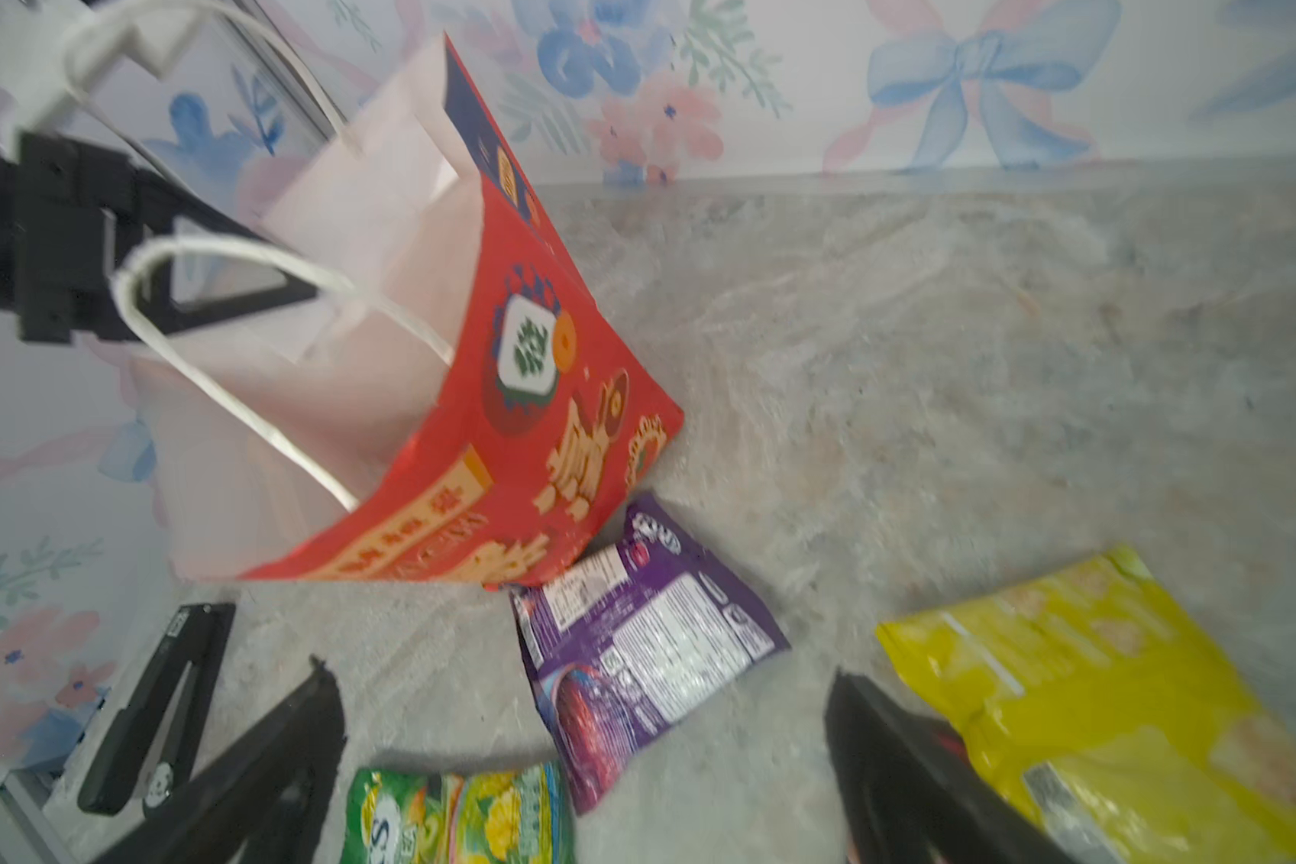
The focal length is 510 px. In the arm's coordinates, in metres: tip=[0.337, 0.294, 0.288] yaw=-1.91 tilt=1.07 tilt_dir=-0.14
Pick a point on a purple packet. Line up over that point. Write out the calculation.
Purple packet: at (648, 648)
Where the gripper would land: (737, 741)
Gap right in the picture: about -0.041 m
Gap up in the picture: about 0.044 m
Picture right, in the arm's axes = (cos(yaw), sin(yaw)) = (cos(-1.91), sin(-1.91)) = (-0.333, -0.943)
Picture up, in the arm's axes = (-sin(yaw), cos(yaw)) = (0.943, -0.333)
Move = gap right * picture right + gap up * picture up = -0.041 * (-0.333, -0.943) + 0.044 * (0.943, -0.333) = (0.055, 0.024) m
New position = tip + move = (0.337, 0.294) + (0.055, 0.024) = (0.392, 0.318) m
Distance to move = sqrt(0.055^2 + 0.024^2) = 0.060 m
Lined up to begin with (within 0.02 m)? 0.060 >= 0.02, so no
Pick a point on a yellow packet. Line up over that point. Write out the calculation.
Yellow packet: at (1083, 688)
Where the gripper would land: (737, 741)
Gap right in the picture: about 0.159 m
Gap up in the picture: about 0.015 m
Picture right, in the arm's axes = (cos(yaw), sin(yaw)) = (cos(-1.91), sin(-1.91)) = (-0.333, -0.943)
Picture up, in the arm's axes = (-sin(yaw), cos(yaw)) = (0.943, -0.333)
Move = gap right * picture right + gap up * picture up = 0.159 * (-0.333, -0.943) + 0.015 * (0.943, -0.333) = (-0.039, -0.155) m
New position = tip + move = (0.337, 0.294) + (-0.039, -0.155) = (0.298, 0.139) m
Distance to move = sqrt((-0.039)^2 + (-0.155)^2) = 0.160 m
Lined up to begin with (within 0.02 m)? 0.160 >= 0.02, so no
